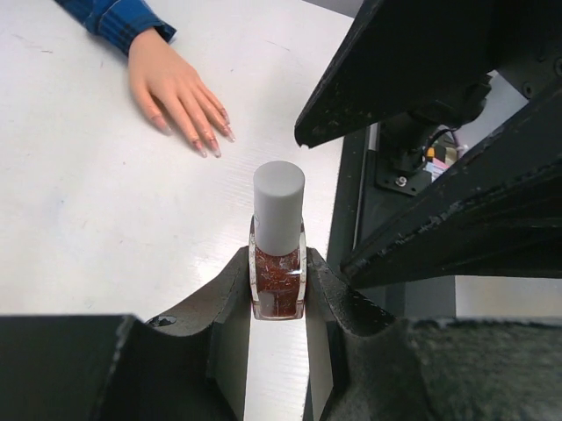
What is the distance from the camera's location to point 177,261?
1.205ft

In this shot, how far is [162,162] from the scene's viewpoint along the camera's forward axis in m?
0.41

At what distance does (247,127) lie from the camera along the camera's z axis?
1.520 ft

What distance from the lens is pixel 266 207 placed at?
0.10m

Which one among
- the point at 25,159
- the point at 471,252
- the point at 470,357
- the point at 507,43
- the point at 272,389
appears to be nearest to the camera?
the point at 470,357

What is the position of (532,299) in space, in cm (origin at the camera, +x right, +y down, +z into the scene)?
(32.6, 10.9, 44.4)

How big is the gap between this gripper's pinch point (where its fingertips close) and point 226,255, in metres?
0.24

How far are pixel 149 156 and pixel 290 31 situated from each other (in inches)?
12.98

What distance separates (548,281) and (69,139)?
2.093ft

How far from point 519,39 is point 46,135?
17.80 inches

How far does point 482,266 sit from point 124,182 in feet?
1.26

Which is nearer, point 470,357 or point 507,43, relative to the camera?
point 470,357

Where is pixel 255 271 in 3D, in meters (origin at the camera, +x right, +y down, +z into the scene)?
(-0.010, 0.020, 0.121)

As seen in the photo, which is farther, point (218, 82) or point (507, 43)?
point (218, 82)

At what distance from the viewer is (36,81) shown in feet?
1.38

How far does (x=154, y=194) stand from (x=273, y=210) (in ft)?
1.07

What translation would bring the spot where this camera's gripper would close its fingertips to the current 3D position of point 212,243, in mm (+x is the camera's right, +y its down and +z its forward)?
(-77, 14, 236)

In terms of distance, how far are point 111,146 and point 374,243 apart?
15.66 inches

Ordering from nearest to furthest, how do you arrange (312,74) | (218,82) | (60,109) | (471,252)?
(471,252), (60,109), (218,82), (312,74)

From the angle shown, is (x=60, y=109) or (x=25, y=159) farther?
(x=60, y=109)

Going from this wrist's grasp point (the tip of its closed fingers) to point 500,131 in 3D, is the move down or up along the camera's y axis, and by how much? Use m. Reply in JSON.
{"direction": "up", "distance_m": 0.035}

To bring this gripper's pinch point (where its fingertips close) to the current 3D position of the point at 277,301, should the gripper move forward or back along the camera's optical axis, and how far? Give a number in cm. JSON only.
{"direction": "back", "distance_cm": 2.3}

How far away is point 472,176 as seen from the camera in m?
0.07

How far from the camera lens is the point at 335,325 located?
0.235ft

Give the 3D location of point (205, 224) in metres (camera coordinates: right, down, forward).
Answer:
(-0.089, 0.010, 0.392)

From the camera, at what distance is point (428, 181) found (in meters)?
0.48

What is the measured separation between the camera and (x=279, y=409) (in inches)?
12.97
